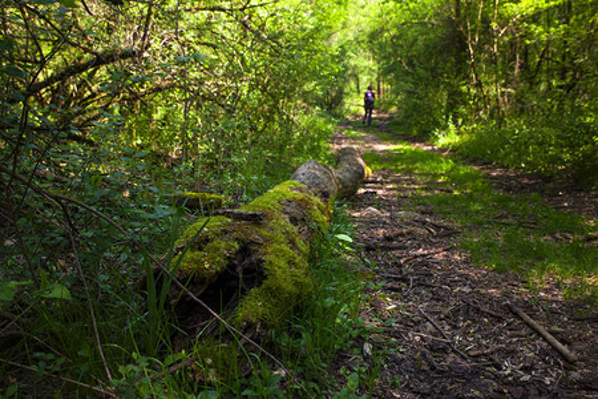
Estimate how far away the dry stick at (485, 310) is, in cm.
298.8
